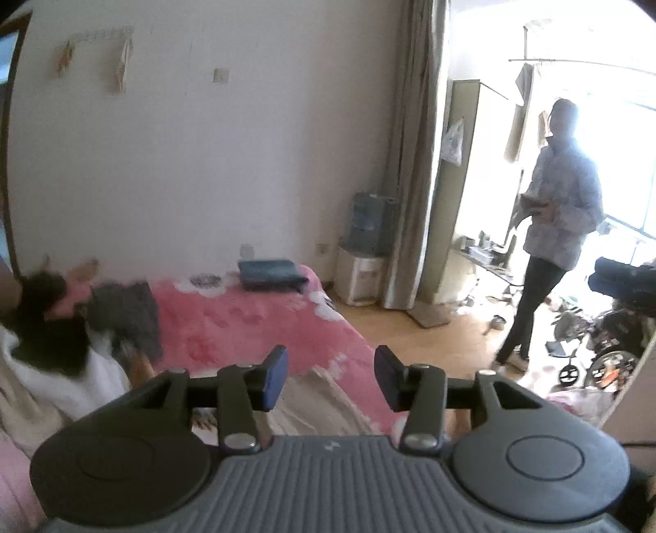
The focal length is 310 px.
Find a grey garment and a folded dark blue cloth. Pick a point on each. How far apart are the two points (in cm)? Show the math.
Grey garment: pixel (126, 315), depth ≈ 63.6 cm
Folded dark blue cloth: pixel (269, 276), depth ≈ 119.3 cm
Gap in the image plane ≈ 28.5 cm
Depth gap = 119.3 - 63.6 = 55.7 cm
Distance = sqrt(gap in the image plane^2 + depth gap^2) = sqrt(28.5^2 + 55.7^2) = 62.6 cm
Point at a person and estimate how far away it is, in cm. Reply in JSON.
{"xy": [553, 229], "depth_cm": 126.6}
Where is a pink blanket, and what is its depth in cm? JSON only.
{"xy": [245, 323], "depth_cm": 96.2}
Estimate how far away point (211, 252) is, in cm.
191.0
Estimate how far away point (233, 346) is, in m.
0.851
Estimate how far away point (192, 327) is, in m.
0.898
